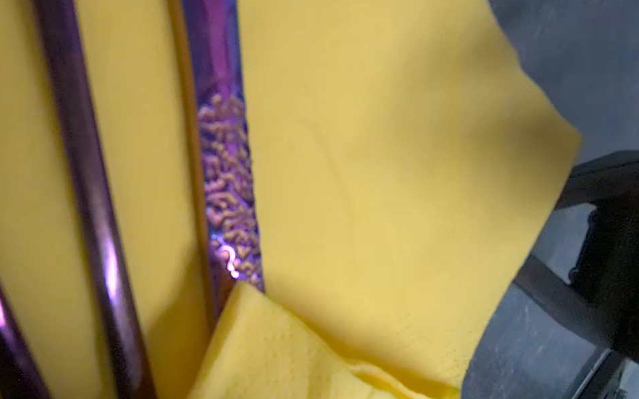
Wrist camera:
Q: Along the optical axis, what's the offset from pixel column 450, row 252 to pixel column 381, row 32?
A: -1.3 in
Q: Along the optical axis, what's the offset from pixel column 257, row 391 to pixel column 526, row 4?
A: 2.8 in
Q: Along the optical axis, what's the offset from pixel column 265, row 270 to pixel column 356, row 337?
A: 0.9 in
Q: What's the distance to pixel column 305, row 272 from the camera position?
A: 3.7 in
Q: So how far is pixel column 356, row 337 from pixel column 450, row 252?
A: 1.5 in
